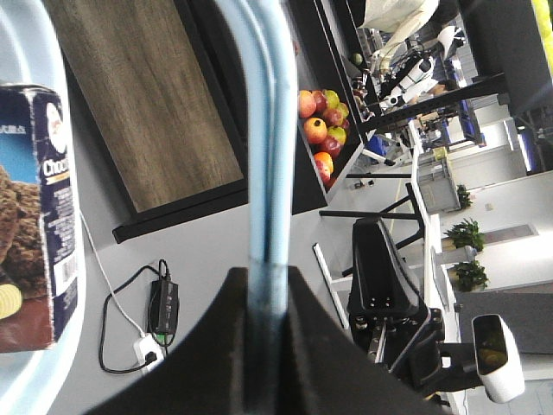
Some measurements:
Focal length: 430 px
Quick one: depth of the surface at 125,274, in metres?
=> 1.433 m
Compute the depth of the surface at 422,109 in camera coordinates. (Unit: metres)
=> 1.537 m
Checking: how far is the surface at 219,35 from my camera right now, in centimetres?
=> 108.1 cm
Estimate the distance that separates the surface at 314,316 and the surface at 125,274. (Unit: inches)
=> 57.2 in
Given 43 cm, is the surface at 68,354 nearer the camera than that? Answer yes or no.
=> yes
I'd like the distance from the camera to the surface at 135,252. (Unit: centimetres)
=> 149.5 cm
